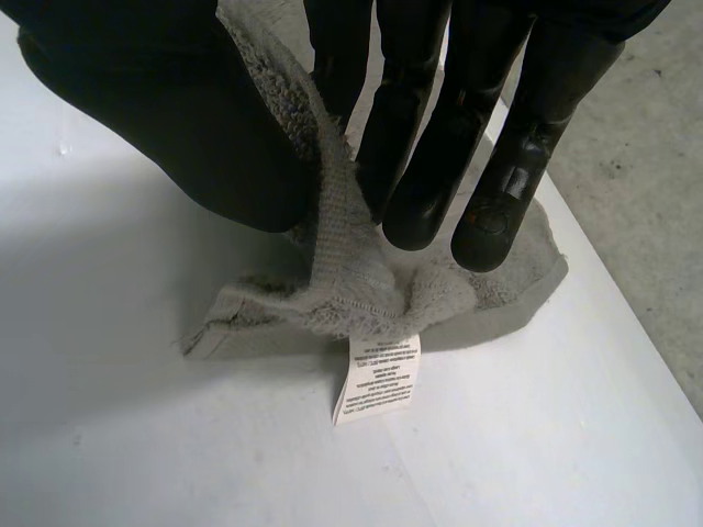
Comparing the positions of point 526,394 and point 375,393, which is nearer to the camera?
point 375,393

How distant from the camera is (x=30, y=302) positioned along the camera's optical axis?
0.111 meters

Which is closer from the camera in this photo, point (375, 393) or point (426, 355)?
point (375, 393)

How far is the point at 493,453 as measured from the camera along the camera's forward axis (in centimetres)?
21.5

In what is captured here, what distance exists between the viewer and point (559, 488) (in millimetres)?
241

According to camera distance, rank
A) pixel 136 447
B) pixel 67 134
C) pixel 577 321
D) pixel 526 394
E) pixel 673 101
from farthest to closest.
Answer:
pixel 673 101 → pixel 577 321 → pixel 526 394 → pixel 67 134 → pixel 136 447

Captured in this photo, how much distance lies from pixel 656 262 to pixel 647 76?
23.6cm

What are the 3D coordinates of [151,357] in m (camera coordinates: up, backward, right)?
(-0.028, -0.124, -0.057)

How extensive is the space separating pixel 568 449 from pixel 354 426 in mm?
179

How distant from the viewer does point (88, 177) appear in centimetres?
13.7

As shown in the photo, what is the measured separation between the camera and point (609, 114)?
22.13 inches

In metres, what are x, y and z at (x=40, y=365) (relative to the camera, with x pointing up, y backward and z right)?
(-0.026, -0.106, -0.076)

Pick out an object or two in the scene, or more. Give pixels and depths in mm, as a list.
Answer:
- white label (376,379): 175 mm

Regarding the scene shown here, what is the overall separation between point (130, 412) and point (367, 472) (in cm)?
8.7

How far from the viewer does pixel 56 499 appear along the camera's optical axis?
97 millimetres

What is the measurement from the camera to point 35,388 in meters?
0.103

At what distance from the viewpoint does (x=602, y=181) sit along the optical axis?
0.580m

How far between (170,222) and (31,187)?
41 mm
